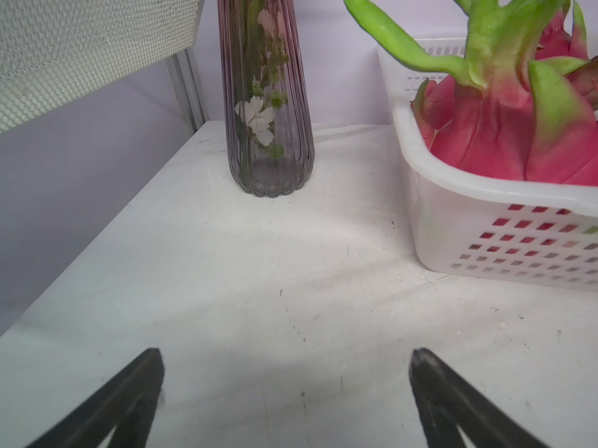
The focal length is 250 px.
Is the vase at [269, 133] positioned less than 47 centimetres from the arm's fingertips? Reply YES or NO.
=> YES
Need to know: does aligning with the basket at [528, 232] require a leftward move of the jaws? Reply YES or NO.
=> NO
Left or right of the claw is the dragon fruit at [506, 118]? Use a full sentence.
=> To grasp the dragon fruit at [506, 118], the jaws have to slide right.
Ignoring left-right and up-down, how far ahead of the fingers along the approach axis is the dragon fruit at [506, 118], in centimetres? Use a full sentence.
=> The forward distance from the fingertips along the gripper's pointing direction to the dragon fruit at [506, 118] is 9.2 centimetres.
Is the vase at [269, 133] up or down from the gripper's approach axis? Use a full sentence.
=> To aim directly at the vase at [269, 133], the end effector must shift, in its own frame, up.
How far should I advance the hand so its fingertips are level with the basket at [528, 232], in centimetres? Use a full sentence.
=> The along-axis distance from the fingertips to the basket at [528, 232] works out to 6.2 centimetres.
